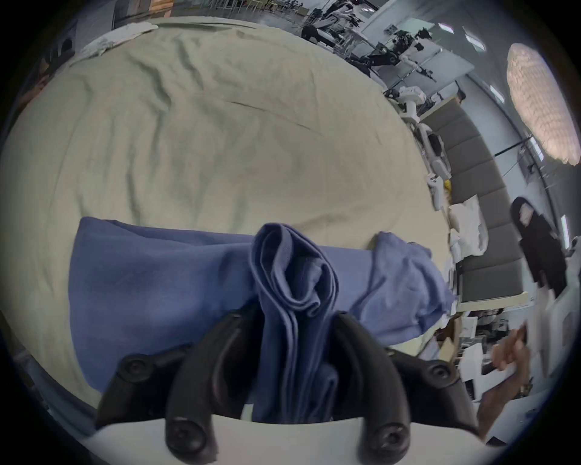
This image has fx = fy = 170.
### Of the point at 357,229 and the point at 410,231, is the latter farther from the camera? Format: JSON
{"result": true}

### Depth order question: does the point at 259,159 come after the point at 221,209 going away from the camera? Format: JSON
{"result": true}

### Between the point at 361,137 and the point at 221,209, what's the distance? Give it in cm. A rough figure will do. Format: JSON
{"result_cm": 29}

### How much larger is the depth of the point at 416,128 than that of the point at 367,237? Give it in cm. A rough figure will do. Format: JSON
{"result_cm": 36}

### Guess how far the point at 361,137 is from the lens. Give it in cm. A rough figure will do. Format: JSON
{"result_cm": 27}

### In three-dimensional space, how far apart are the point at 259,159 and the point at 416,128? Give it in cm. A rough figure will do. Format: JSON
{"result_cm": 86}

